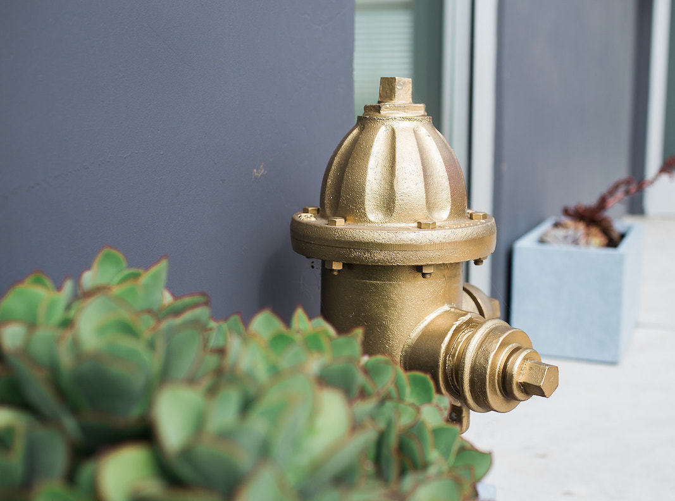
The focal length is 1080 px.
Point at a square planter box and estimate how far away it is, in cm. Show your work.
Location: (576, 294)
Edges: (512, 288), (638, 300)
Span in pixels = √((638 - 512)² + (300 - 288)²) = 127 px
Real span ≈ 31.3 cm
Depth = focal length × real span / span in pixels = 1080 × 31.3 / 127 = 266.2 cm
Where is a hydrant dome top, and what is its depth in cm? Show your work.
Location: (394, 192)
Edges: (388, 263), (402, 79)
Span in pixels = √((402 - 388)² + (263 - 79)²) = 185 px
Real span ≈ 24.1 cm
Depth = focal length × real span / span in pixels = 1080 × 24.1 / 185 = 140.7 cm
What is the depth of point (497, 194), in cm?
267.5
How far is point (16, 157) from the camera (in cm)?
117.1
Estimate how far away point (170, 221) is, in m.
1.377
